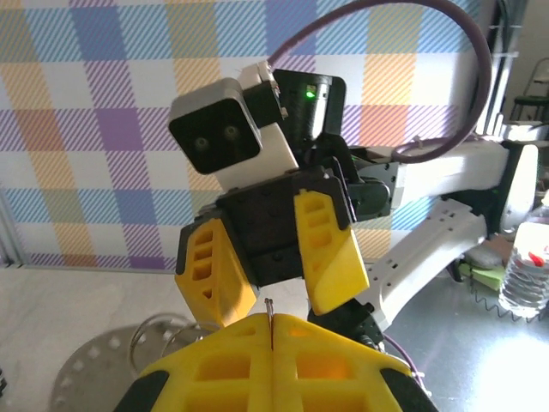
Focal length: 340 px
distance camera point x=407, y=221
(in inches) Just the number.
28.3
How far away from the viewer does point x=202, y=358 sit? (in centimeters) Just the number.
6.9
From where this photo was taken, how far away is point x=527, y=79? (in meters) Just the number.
3.497
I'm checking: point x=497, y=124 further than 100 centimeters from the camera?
Nope
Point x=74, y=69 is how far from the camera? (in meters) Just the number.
0.646
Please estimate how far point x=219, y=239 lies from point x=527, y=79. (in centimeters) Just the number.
450.7
